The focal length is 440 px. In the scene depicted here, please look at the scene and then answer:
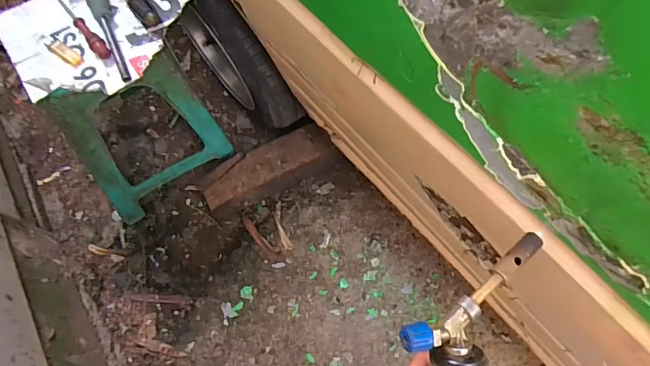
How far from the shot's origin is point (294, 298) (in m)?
1.041

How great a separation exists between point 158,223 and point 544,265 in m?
0.932

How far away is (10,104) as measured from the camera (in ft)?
4.046

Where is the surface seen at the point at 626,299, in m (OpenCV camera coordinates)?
(0.253, 0.097, 0.385)

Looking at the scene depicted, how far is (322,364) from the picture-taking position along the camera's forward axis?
0.987 m

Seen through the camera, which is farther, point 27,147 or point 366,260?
point 27,147

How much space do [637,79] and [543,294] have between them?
0.330 metres

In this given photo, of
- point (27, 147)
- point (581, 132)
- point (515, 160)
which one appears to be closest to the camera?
point (581, 132)

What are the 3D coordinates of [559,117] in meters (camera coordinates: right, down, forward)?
(0.161, -0.046, 0.307)

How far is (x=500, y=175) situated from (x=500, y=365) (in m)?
0.719

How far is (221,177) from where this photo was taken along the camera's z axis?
1.076 metres

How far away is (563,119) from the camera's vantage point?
0.307 metres

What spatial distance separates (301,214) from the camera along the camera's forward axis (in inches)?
43.58

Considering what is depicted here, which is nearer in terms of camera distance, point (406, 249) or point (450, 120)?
point (450, 120)

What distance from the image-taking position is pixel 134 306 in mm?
1046

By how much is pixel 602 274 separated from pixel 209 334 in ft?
2.762

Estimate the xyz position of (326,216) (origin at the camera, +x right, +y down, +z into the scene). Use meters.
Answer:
(0.003, 0.083, 1.105)

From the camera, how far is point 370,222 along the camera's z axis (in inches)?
43.52

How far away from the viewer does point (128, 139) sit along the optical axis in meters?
1.201

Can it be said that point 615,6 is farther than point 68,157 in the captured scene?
No

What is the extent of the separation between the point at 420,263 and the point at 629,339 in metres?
0.647

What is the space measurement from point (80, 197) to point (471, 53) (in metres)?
1.109

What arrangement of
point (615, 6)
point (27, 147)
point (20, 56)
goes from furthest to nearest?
point (27, 147)
point (20, 56)
point (615, 6)
